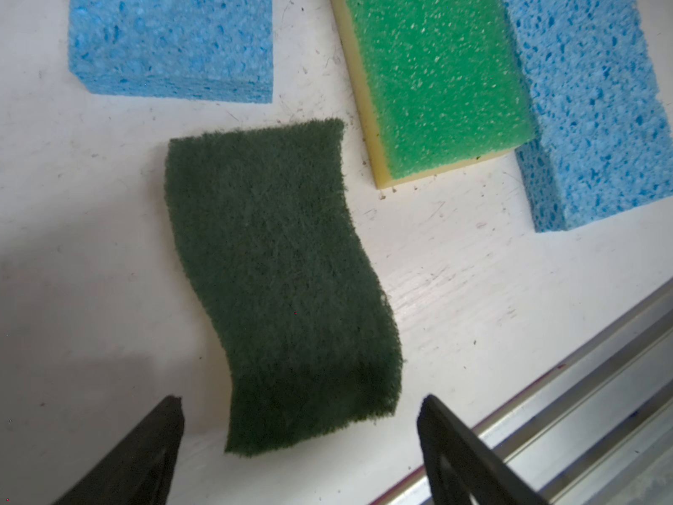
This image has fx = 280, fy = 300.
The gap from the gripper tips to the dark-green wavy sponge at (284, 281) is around 4 cm.
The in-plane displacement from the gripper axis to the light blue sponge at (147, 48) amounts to 6 cm to the left and 10 cm up.
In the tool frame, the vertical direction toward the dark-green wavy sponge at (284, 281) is up.
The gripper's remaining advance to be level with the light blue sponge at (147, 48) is 7 cm.
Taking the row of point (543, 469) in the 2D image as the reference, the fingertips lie above it.
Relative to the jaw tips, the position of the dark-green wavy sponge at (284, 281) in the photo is higher.
